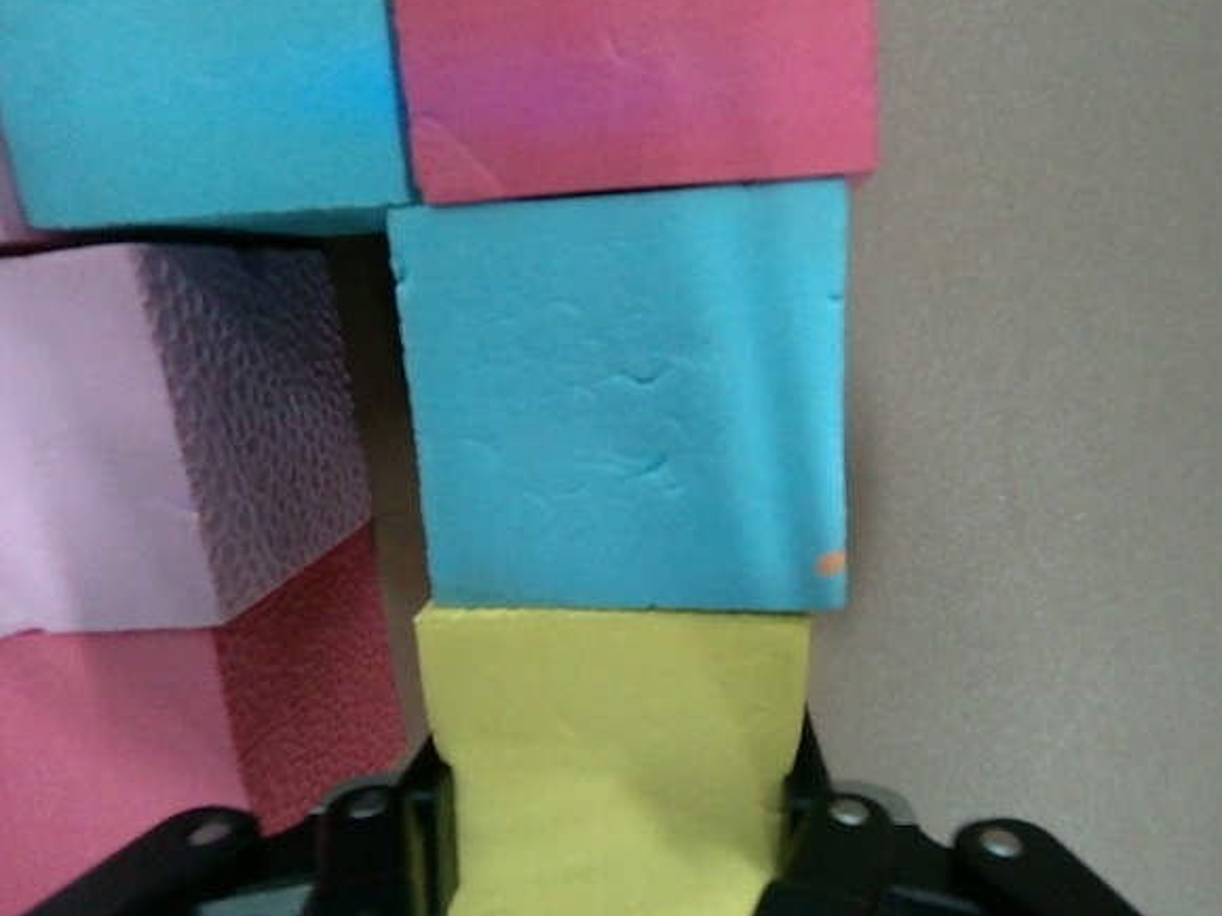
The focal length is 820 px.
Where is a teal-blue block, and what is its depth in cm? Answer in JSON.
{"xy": [621, 391], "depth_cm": 11.2}
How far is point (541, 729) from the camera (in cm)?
12.3
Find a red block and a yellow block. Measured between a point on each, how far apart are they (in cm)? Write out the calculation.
Red block: pixel (634, 55), depth ≈ 10.0 cm
Yellow block: pixel (613, 760), depth ≈ 12.4 cm
Gap in the image plane ≈ 9.6 cm
Depth gap = 12.4 - 10.0 = 2.4 cm
Distance = √(gap in the image plane² + depth gap²) = √(9.6² + 2.4²) = 9.9 cm
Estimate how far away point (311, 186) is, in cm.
11.0
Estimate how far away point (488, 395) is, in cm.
11.4
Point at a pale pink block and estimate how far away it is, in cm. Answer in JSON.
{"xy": [157, 433], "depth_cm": 12.0}
